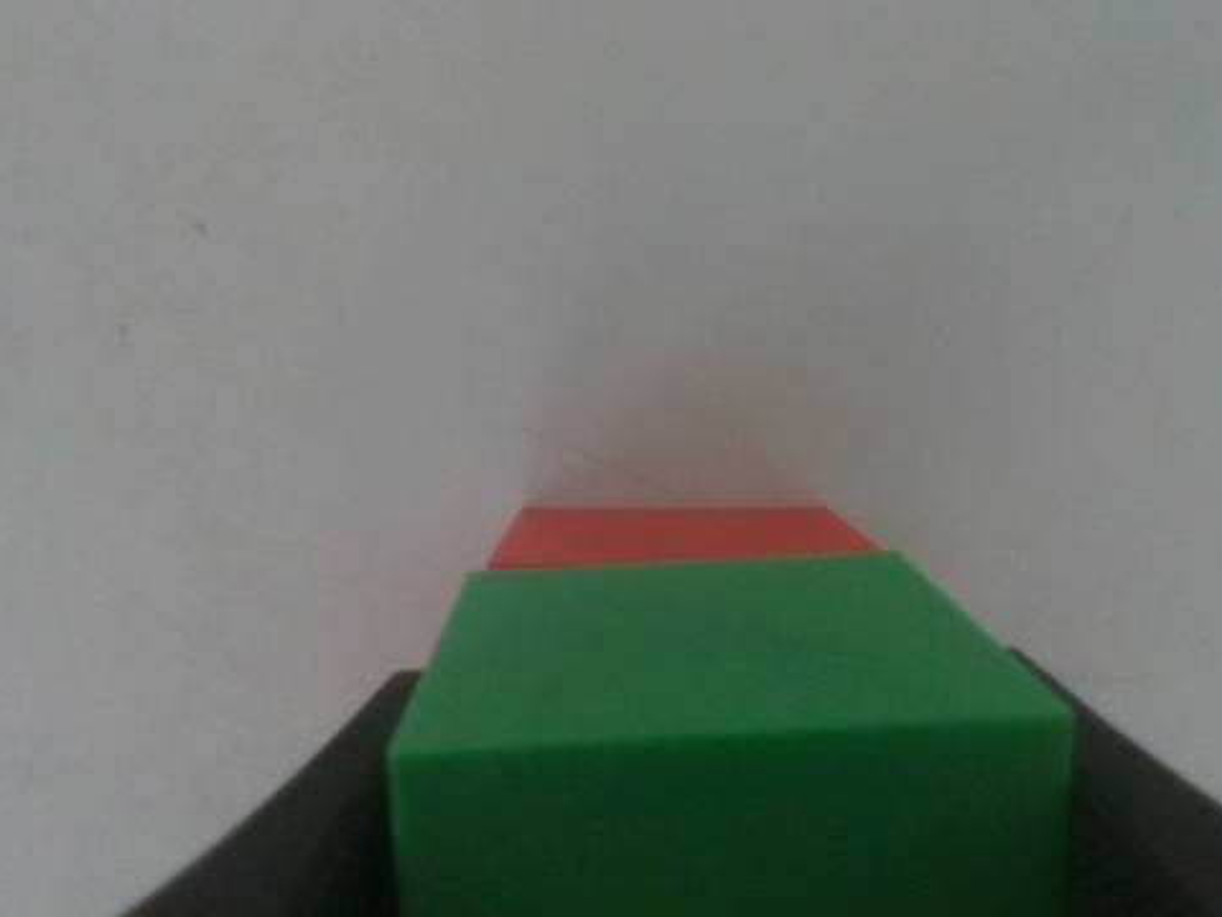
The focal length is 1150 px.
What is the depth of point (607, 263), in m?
0.18
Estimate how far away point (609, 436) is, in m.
0.18
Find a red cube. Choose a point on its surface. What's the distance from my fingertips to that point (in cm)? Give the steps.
Where the fingertips would meet: at (723, 759), depth ≈ 11.9 cm
Red cube: at (683, 533), depth ≈ 17.6 cm
Forward = object depth - fingertip depth = 17.6 - 11.9 = 5.7 cm
Right of the fingertips ≈ -0.4 cm
Down from the fingertips ≈ -2.0 cm
Distance = √(forward² + right² + down²) = √(5.7² + (-0.4)² + (-2.0)²) = 6.1 cm
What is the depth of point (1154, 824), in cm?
8.2
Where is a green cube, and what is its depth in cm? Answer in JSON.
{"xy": [731, 739], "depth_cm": 9.0}
